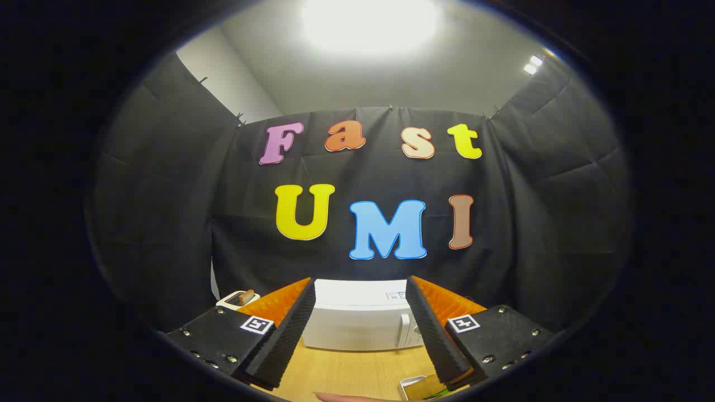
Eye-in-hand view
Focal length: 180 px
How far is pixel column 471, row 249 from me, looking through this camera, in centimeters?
77.4cm
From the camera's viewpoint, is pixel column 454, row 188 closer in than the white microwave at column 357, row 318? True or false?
false
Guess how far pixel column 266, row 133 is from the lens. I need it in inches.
39.1in
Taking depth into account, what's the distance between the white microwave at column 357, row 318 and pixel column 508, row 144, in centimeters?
124.0cm
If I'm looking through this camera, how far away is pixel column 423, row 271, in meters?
0.763m
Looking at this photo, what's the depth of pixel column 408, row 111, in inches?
39.4in
